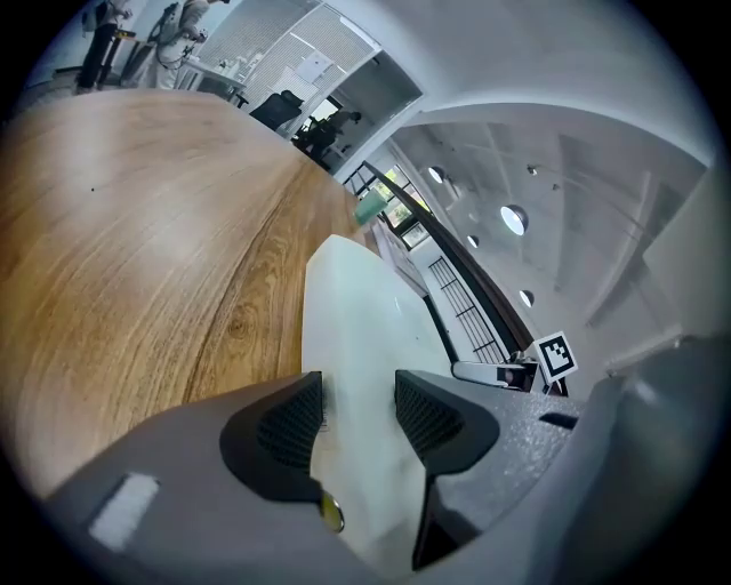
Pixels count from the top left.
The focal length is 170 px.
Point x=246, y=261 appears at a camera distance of 15.3 cm.
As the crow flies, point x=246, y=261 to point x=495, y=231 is 737.1 cm.
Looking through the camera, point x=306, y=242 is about 25.4 cm away.
